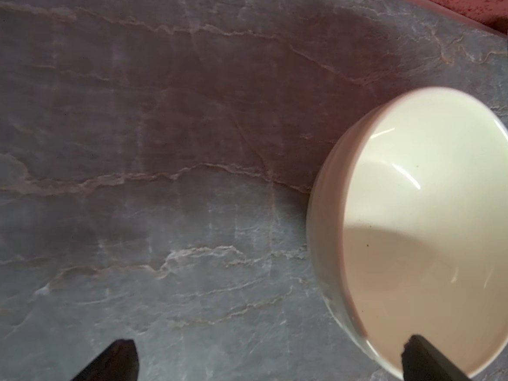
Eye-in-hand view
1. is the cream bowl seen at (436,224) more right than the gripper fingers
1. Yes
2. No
1.
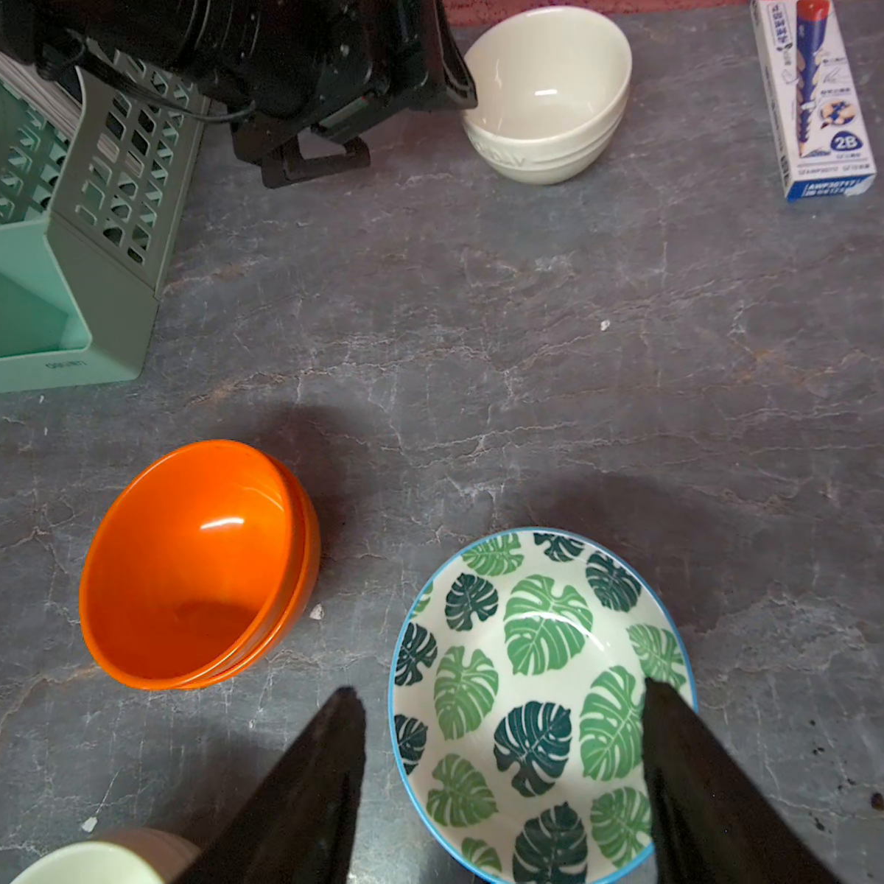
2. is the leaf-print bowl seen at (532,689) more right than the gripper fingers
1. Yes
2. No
1.
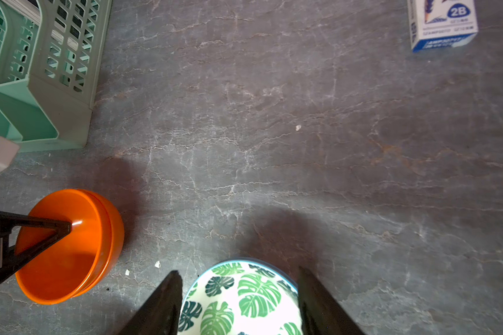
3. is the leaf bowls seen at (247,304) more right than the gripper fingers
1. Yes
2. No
1.
